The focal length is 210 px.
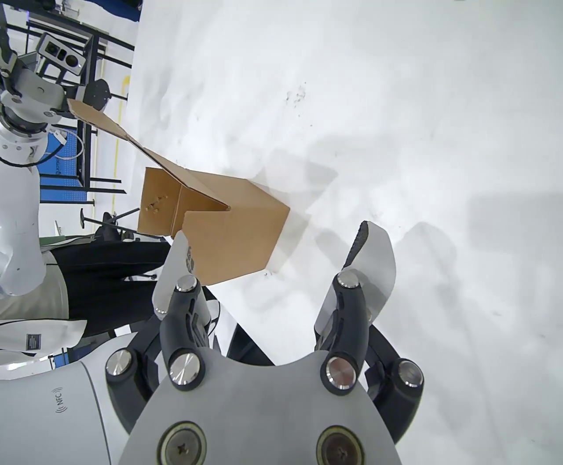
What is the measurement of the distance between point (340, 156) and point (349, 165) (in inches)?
0.46

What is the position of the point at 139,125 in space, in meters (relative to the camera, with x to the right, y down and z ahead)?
(-0.323, -0.250, 0.514)

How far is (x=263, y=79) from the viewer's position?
0.237 metres

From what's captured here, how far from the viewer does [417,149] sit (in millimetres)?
142

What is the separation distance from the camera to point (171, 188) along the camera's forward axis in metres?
0.215

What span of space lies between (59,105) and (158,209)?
0.245m

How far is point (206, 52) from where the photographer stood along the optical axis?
310mm

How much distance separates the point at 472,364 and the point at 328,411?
148 mm

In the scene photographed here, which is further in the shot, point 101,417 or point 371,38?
point 101,417

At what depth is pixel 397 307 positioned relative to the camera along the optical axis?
6.13 inches

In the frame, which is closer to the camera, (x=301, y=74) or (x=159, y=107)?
(x=301, y=74)

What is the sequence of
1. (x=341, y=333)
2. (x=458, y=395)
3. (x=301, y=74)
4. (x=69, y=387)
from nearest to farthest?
1. (x=341, y=333)
2. (x=458, y=395)
3. (x=301, y=74)
4. (x=69, y=387)

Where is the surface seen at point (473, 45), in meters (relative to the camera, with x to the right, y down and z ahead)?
(0.131, -0.116, 0.114)

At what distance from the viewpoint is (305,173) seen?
207mm

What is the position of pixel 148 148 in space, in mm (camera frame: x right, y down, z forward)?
(-274, -178, 475)

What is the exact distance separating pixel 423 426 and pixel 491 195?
17.3 cm

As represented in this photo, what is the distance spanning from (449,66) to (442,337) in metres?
0.183

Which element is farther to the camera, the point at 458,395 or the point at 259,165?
the point at 259,165

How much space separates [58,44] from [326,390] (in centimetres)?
52.1

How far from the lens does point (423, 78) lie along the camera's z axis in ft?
0.444

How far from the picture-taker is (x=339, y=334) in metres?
0.067

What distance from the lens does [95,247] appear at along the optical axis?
867 mm

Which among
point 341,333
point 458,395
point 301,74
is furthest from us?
point 301,74
